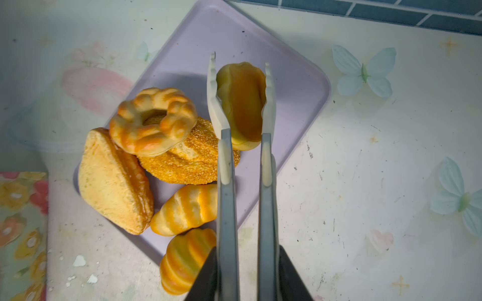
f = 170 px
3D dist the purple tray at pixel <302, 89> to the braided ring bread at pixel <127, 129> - 26 centimeters
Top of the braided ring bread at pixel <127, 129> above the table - 9 centimeters
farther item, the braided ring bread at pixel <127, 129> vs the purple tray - the purple tray
